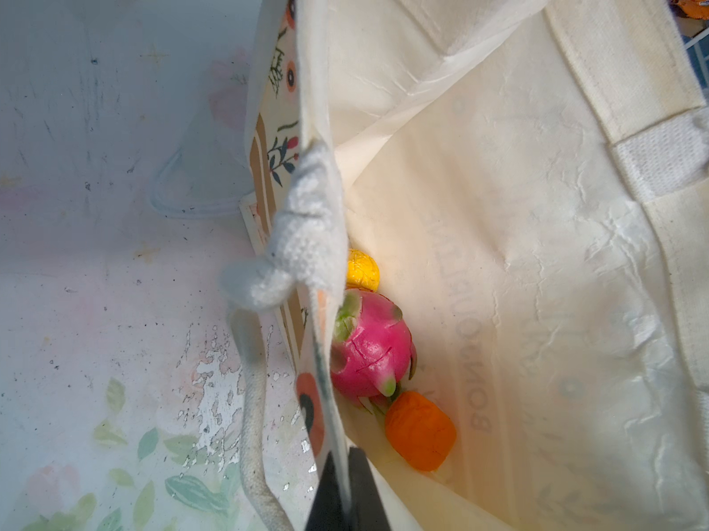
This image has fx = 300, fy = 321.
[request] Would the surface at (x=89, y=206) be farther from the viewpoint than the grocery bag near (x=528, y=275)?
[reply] yes
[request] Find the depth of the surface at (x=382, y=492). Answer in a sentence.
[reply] From where the picture was taken, the surface at (x=382, y=492) is about 0.104 m away.
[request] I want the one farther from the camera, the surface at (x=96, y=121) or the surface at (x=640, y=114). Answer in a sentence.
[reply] Between the surface at (x=96, y=121) and the surface at (x=640, y=114), the object deeper in the scene is the surface at (x=96, y=121).
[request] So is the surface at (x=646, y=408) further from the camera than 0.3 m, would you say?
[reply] no
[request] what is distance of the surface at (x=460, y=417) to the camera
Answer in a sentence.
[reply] The surface at (x=460, y=417) lies at roughly 0.261 m from the camera.
